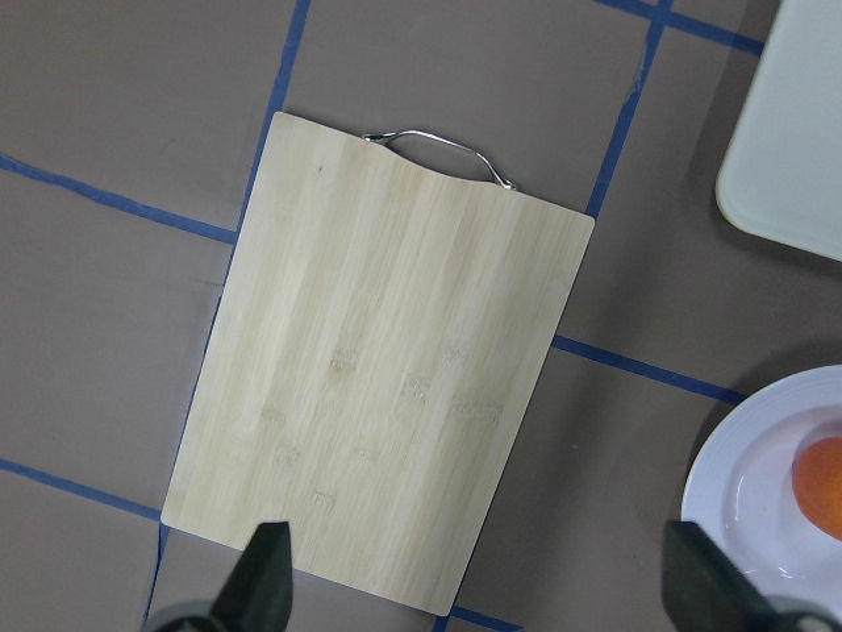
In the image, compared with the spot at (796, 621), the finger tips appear higher.
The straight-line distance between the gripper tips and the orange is 371 millimetres.
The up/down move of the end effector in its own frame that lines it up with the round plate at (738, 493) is 108 millimetres down.
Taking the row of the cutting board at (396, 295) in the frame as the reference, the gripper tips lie below it.
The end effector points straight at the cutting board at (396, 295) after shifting 36 millimetres left and 41 millimetres up.
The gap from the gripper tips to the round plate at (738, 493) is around 382 millimetres.
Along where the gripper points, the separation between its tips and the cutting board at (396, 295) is 300 millimetres.
